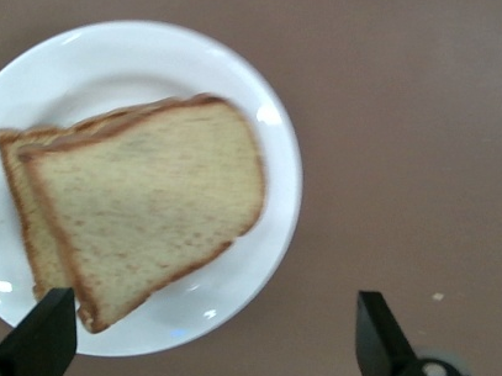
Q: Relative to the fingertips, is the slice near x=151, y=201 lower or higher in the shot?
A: higher
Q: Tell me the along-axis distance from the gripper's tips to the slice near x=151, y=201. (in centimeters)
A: 12.8 cm
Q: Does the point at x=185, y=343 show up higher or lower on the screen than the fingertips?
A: lower
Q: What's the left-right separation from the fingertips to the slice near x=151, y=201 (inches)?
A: 1.9 in to the left
